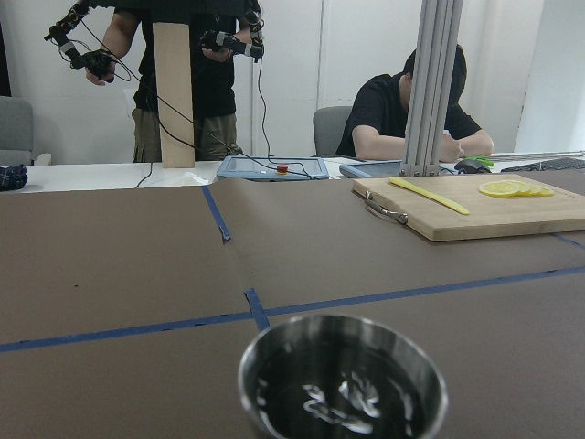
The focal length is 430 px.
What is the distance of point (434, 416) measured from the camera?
244mm

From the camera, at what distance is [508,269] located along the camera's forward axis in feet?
1.427

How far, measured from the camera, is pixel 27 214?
1.776 feet

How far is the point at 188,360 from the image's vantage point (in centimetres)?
28.4

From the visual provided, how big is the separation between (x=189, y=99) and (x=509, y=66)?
2032 mm

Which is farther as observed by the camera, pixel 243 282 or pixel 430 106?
pixel 430 106

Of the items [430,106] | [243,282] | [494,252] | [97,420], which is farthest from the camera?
[430,106]

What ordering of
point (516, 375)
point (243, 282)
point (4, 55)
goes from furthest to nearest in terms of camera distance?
1. point (4, 55)
2. point (243, 282)
3. point (516, 375)

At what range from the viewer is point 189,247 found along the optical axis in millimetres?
460

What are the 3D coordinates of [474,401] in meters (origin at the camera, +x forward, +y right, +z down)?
(0.257, 0.110, 0.109)

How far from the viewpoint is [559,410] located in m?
0.252

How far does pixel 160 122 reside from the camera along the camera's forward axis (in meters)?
1.212

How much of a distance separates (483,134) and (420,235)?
4.280 ft

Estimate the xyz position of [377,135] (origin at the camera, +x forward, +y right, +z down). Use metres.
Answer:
(1.491, 0.298, -0.302)

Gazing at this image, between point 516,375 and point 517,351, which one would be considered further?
point 517,351

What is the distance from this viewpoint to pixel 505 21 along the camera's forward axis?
241.9 centimetres

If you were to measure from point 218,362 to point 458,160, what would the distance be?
4.646ft

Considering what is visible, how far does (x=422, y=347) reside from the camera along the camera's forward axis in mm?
306

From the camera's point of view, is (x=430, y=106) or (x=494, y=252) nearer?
(x=494, y=252)

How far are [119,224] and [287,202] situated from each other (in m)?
0.234

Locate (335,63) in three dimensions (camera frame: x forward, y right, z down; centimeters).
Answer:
(263.7, 26.0, -98.2)

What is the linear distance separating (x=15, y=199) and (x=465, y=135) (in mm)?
1529

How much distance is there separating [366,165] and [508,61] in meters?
1.727
